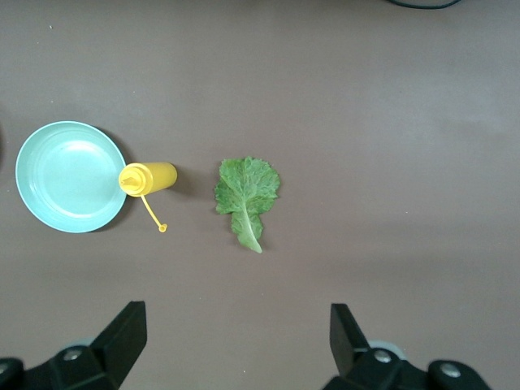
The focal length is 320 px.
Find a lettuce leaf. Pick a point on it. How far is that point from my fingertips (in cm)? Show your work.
Where the fingertips would meet: pixel (241, 310), depth ≈ 16.4 cm
Lettuce leaf: pixel (248, 184), depth ≈ 56.3 cm
Ahead = object depth - fingertip depth = 56.3 - 16.4 = 39.9 cm
Right of the fingertips ≈ -1.4 cm
Down from the fingertips ≈ -8.1 cm
Straight-line distance = √(ahead² + right² + down²) = √(39.9² + (-1.4)² + (-8.1)²) = 40.7 cm
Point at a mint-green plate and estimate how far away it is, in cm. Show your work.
Location: (69, 164)
Opposite edges: (69, 121), (71, 231)
Size in pixels = √((71 - 69)² + (231 - 121)²) = 110 px
Physical size ≈ 19.8 cm
Distance = focal length · physical size / size in pixels = 320 · 19.8 / 110 = 57.6 cm
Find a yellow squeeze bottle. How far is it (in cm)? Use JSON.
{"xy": [141, 179], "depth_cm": 42.9}
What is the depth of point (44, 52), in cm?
54.8
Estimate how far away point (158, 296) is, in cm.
61.1
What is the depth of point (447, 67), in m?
0.550
